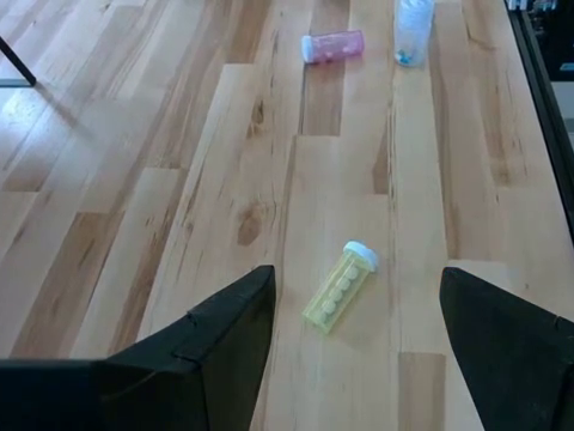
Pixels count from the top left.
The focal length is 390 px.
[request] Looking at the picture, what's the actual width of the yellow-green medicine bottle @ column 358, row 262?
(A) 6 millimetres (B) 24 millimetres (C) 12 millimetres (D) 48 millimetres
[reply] B
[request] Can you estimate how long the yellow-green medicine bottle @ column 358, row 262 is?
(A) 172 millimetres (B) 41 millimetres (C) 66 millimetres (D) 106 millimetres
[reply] C
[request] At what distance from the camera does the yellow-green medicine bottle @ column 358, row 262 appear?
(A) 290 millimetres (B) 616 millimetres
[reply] A
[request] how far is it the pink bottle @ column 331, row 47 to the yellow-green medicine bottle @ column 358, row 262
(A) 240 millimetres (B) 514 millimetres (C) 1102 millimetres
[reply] A
